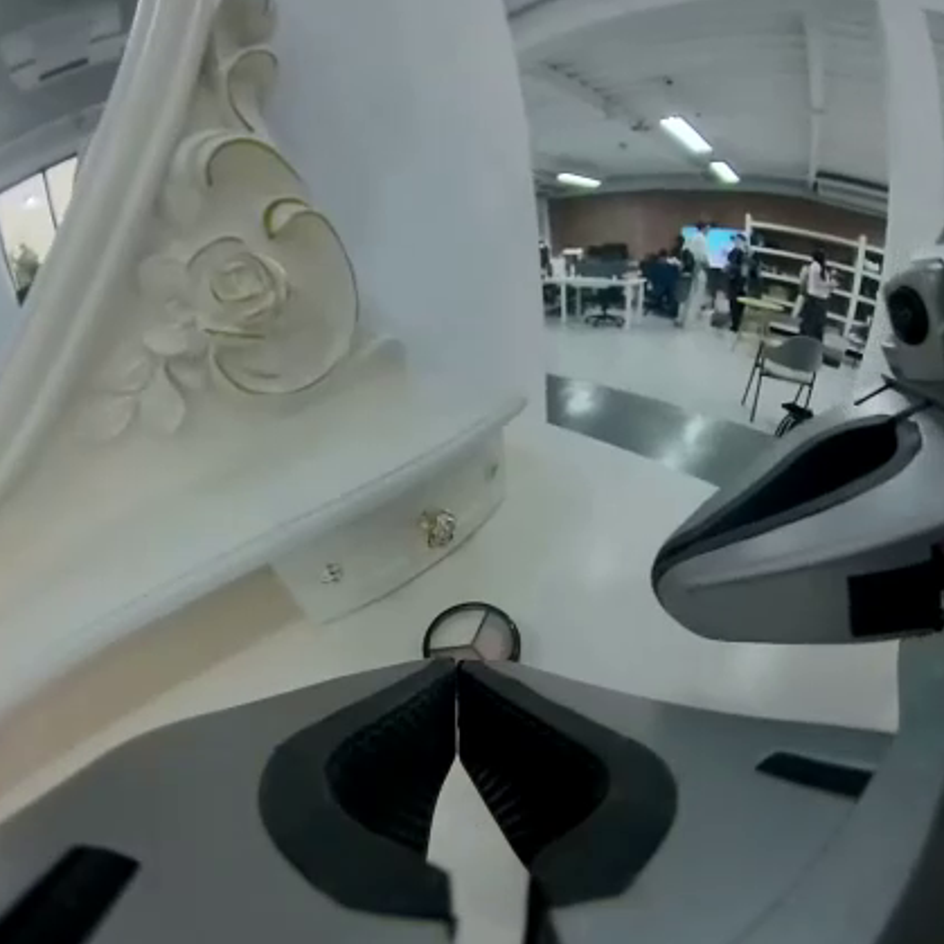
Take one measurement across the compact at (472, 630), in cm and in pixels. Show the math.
Physical span ≈ 4.9 cm
Edges: (430, 628), (520, 634)
Span in pixels = √((520 − 430)² + (634 − 628)²) = 90 px
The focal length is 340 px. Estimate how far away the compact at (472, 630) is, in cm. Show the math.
Depth = focal length × physical span / span in pixels = 340 × 4.9 / 90 = 18.5 cm
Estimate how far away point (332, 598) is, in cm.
18.8
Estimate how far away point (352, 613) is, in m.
0.202
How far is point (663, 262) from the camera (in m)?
3.651
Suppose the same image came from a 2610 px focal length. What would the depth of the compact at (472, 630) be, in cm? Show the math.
Depth = focal length × physical span / span in pixels = 2610 × 4.9 / 90 = 142.1 cm
